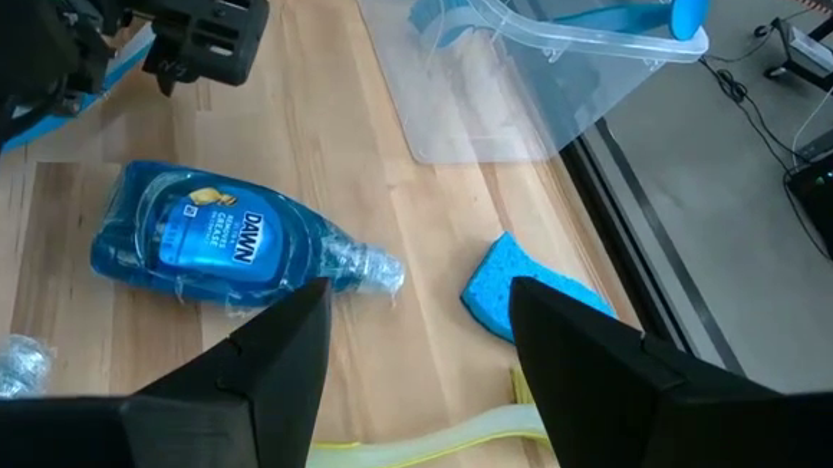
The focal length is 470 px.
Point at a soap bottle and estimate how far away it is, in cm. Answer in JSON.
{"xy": [204, 237], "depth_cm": 24.1}
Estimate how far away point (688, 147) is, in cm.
223.2
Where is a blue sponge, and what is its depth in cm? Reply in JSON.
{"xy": [507, 264], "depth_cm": 33.0}
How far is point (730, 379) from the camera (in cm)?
6.1
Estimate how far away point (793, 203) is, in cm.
227.7
